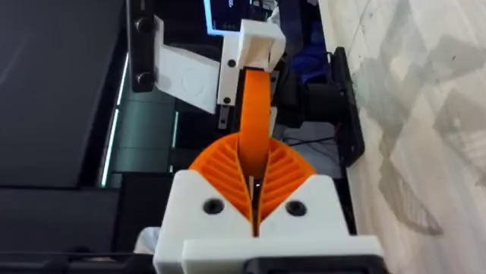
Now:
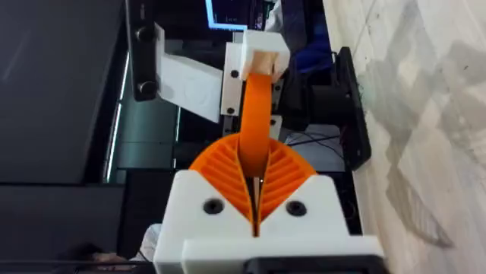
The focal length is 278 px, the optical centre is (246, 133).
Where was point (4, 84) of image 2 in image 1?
[1, 86]
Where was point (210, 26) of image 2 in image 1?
[209, 32]
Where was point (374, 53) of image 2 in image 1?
[368, 52]
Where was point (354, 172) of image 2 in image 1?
[348, 168]
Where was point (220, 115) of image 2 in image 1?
[217, 105]
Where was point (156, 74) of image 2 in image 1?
[154, 66]
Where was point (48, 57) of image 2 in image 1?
[47, 60]
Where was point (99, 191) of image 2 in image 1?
[94, 195]
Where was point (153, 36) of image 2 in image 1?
[153, 27]
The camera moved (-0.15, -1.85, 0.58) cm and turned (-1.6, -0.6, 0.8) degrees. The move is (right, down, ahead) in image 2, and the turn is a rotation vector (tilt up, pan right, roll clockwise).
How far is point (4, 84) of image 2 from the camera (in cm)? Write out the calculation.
Match in image 1: (1, 86)
Lens distortion: small
Corrected for the turn = (1, 86) rotated by (1.6, 0.6, -0.8) degrees = (4, 82)
Shift in y = 82 - 84 = -2 px, too small to triangulate
Estimated depth ≈ 247.8 cm
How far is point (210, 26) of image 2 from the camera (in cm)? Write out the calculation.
Match in image 1: (209, 32)
Lens distortion: small
Corrected for the turn = (209, 32) rotated by (1.6, 0.6, -0.8) degrees = (210, 24)
Shift in y = 24 - 26 = -2 px, too small to triangulate
Estimated depth ≈ 215.0 cm
